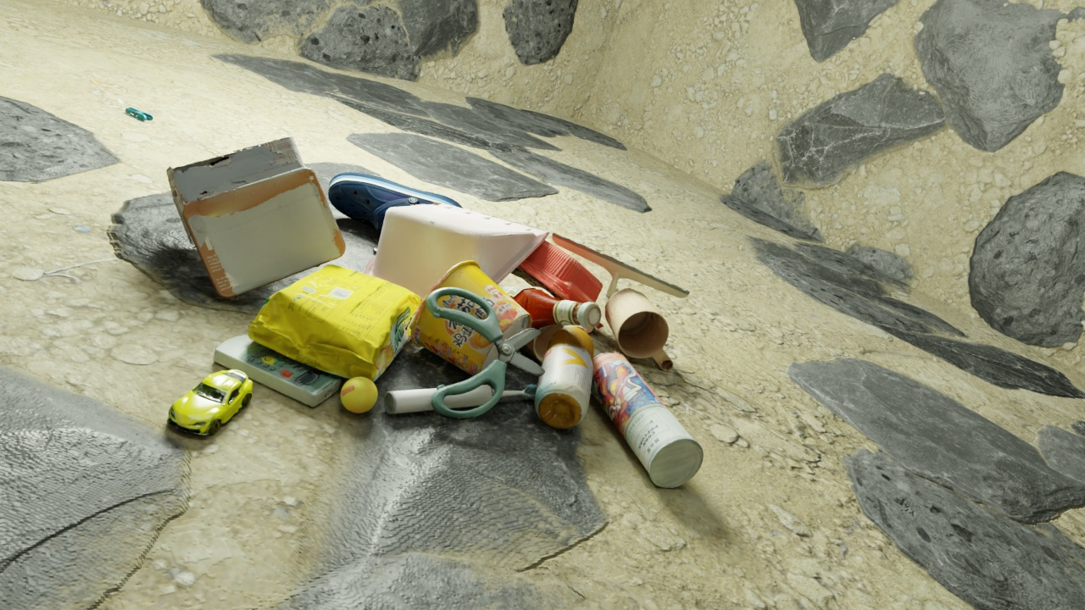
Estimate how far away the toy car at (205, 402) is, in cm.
77.7
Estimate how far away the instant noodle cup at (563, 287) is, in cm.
130.3
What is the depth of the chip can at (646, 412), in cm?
100.5
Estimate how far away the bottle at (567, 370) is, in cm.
102.9
